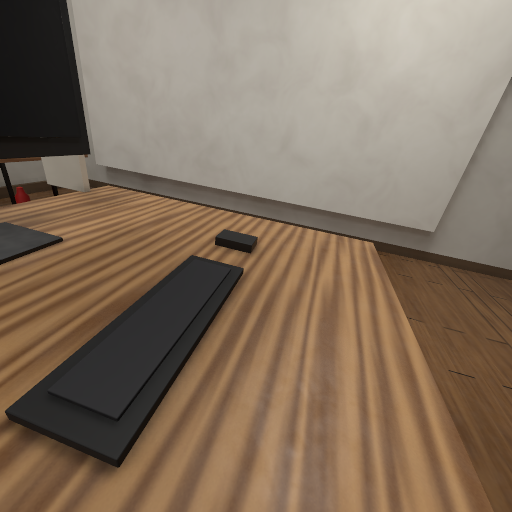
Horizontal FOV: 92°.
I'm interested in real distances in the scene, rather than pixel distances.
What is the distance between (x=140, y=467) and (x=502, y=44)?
3.228 m

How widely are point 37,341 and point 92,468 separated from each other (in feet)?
0.752

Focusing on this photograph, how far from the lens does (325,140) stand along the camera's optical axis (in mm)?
2487

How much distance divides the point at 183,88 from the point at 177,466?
3188 millimetres

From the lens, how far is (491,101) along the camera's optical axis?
2.057 m

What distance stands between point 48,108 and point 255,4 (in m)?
2.499

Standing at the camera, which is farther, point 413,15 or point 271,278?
point 413,15

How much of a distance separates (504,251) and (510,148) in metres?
1.063

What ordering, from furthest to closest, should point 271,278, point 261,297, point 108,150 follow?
point 108,150 > point 271,278 > point 261,297

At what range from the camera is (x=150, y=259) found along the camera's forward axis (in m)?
0.646

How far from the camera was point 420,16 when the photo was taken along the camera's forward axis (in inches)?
77.21

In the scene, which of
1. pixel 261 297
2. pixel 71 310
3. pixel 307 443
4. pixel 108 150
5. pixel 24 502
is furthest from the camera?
pixel 108 150

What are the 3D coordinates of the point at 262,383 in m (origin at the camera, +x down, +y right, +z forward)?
(0.194, 0.010, 0.372)

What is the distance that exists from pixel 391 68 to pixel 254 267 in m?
2.506

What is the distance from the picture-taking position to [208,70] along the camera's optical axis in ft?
8.197

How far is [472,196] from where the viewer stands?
251.2cm

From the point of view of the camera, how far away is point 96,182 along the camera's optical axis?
3.626 meters

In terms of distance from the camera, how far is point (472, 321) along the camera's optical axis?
1919mm

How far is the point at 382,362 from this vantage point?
44.1cm

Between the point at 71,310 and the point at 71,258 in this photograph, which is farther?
the point at 71,258

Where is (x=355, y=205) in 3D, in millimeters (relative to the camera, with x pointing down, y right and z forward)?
(-550, 1083, 2667)

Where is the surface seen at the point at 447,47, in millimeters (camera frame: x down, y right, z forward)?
(-1697, 1559, 1993)

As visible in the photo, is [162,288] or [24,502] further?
[162,288]
